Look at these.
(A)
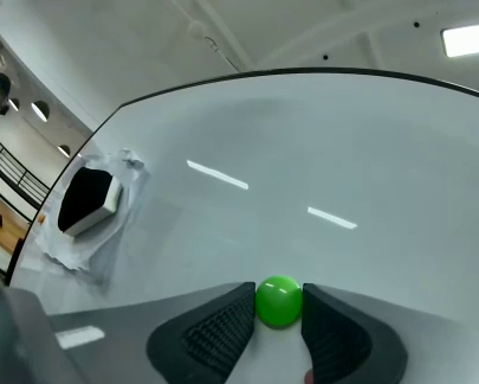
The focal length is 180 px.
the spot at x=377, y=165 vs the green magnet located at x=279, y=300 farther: the spot at x=377, y=165
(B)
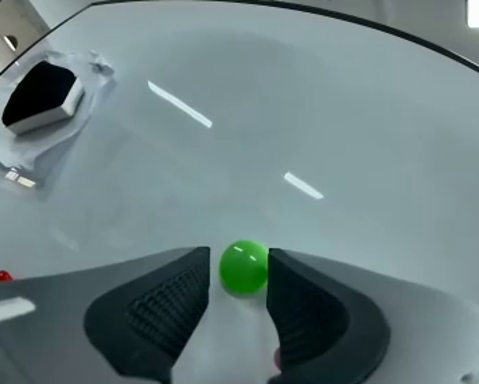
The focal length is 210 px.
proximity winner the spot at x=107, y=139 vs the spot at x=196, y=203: the spot at x=196, y=203
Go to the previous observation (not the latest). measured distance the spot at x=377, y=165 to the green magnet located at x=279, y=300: 135 millimetres
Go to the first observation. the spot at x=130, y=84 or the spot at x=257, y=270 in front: the spot at x=257, y=270
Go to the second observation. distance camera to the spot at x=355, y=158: 144 millimetres
